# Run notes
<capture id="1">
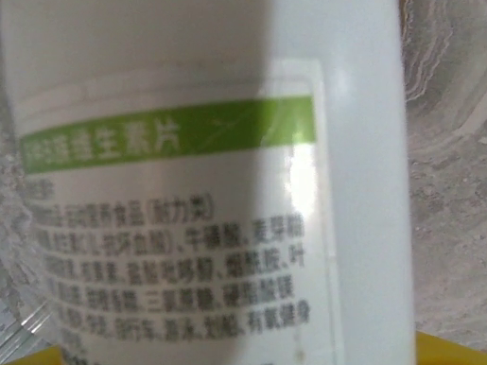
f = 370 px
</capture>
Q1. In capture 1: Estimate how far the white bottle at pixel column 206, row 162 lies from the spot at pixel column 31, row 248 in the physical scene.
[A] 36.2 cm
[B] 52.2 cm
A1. A

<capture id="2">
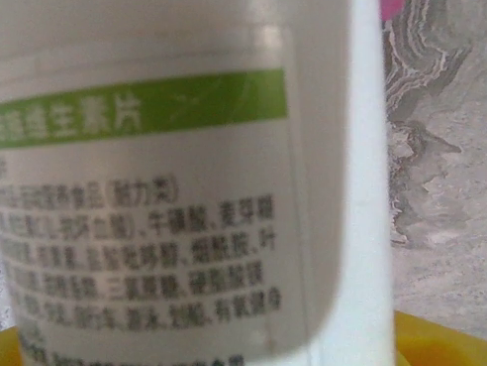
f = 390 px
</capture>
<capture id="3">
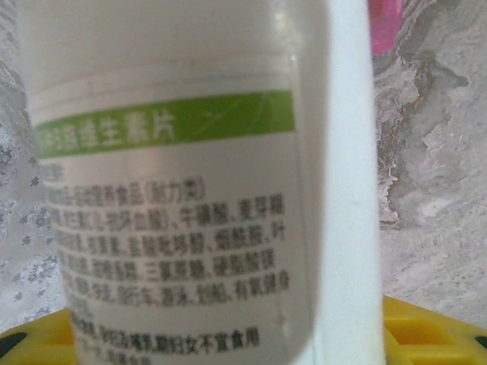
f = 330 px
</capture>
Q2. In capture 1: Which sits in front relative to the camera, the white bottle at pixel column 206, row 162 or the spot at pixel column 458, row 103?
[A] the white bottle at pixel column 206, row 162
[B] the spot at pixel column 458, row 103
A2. A

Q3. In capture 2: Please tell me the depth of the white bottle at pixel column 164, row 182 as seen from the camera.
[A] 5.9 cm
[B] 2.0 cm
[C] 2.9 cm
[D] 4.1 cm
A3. D

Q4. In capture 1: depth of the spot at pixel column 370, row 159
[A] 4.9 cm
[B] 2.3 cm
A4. A

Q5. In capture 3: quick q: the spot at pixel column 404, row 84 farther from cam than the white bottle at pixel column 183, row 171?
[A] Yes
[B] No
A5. A

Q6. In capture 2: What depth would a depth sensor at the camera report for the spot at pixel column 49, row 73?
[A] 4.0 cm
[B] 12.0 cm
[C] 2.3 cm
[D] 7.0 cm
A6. A

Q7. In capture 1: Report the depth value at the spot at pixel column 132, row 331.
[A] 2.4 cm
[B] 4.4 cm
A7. B

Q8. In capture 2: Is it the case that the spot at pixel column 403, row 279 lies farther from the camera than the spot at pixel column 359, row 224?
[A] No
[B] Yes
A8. B

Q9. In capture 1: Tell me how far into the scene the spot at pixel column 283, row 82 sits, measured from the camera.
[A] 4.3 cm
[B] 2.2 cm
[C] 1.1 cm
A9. A

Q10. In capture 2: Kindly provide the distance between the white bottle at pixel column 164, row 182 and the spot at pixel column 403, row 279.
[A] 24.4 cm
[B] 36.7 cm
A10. A

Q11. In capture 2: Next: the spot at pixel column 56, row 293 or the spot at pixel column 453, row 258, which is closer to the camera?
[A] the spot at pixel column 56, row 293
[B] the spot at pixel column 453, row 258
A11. A

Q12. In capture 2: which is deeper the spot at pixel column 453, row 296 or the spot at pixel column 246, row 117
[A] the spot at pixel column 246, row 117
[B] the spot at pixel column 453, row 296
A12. B

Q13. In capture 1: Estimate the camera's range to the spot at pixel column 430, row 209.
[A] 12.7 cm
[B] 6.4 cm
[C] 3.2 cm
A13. A

